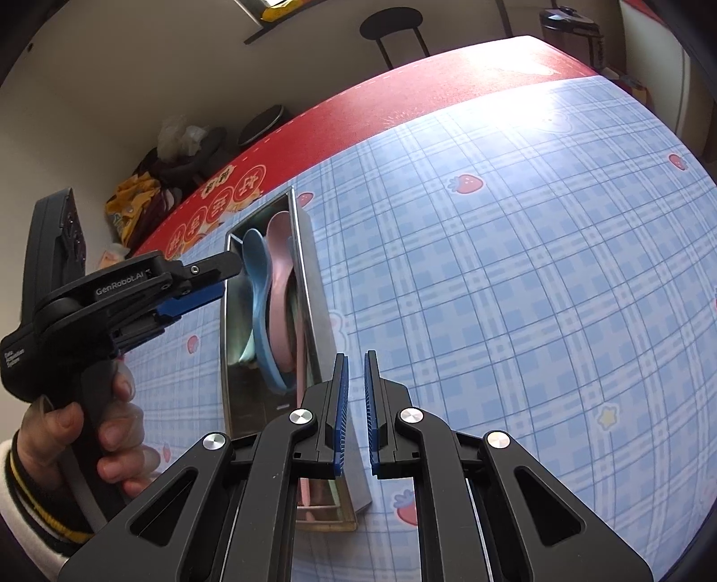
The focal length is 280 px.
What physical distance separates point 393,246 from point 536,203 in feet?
0.408

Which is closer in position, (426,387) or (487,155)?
(426,387)

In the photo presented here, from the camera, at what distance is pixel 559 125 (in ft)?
0.596

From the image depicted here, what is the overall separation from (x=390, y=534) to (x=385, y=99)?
48.2 cm

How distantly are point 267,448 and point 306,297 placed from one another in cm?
13.1

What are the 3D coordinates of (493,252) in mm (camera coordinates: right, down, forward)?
(100, -32, 178)

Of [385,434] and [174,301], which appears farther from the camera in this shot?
[174,301]

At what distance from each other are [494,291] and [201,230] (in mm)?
446

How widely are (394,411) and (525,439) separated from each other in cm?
10.7

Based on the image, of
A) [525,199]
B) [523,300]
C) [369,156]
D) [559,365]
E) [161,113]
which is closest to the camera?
[559,365]

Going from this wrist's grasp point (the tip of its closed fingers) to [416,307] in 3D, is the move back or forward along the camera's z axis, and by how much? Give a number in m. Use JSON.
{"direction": "forward", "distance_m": 0.061}

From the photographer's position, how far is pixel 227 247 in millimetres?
266

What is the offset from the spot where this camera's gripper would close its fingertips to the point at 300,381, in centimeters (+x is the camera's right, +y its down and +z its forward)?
(-4.1, 2.7, 6.9)

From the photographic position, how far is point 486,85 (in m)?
0.247

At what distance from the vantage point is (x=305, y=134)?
1.233 feet

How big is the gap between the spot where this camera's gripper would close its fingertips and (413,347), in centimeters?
6.5

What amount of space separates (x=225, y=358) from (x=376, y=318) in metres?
0.126

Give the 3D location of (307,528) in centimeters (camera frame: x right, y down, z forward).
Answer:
(-2.8, 14.0, 12.2)

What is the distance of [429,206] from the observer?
0.218 m

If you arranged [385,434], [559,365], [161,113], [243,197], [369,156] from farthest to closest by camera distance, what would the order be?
1. [161,113]
2. [243,197]
3. [369,156]
4. [559,365]
5. [385,434]

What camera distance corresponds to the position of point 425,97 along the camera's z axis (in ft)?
0.939

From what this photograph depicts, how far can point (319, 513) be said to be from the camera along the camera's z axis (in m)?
0.156

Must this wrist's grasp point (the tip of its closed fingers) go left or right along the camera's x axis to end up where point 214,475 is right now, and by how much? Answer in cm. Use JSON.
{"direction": "left", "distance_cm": 3.6}

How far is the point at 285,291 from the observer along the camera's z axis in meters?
0.224

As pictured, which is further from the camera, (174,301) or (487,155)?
(487,155)

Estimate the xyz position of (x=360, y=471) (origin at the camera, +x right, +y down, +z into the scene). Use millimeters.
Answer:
(4, 113, 155)

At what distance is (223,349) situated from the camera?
21.0 centimetres
